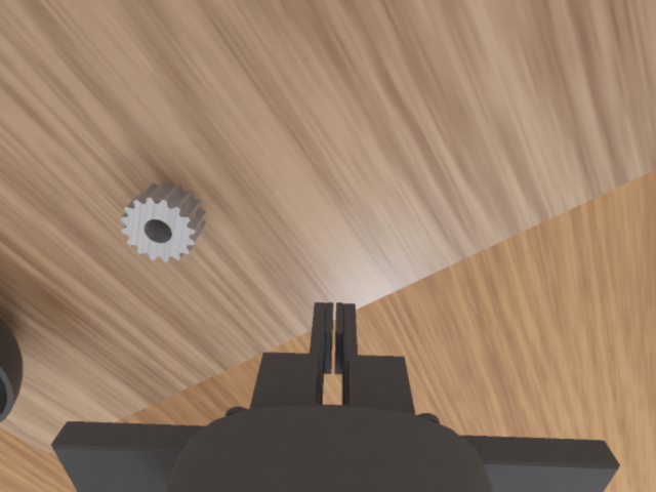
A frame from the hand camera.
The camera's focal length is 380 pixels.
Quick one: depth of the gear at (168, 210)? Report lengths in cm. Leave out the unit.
15.2
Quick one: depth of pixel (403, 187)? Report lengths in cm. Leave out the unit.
16.4
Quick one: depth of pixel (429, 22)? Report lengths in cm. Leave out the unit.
13.2
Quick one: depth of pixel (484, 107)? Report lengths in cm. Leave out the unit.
14.7
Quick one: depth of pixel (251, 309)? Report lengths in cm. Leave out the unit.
20.1
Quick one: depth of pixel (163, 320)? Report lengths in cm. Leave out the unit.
20.5
